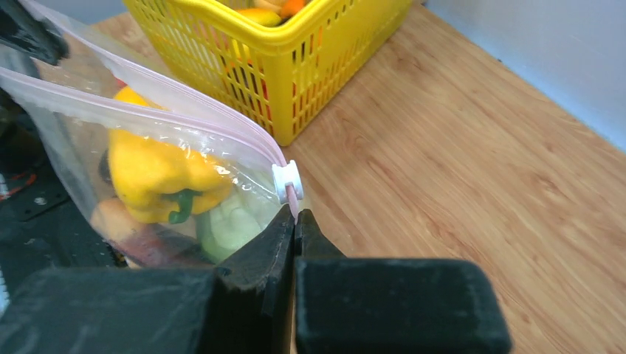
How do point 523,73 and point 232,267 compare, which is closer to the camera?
Point 232,267 is the nearer one.
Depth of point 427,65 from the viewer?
23.1 in from the camera.
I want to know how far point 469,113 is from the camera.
Roughly 21.1 in.
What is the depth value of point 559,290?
Depth: 15.9 in.
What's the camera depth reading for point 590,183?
18.9 in or so.
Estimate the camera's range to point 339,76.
18.6 in from the camera.
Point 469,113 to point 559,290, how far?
About 11.4 in.
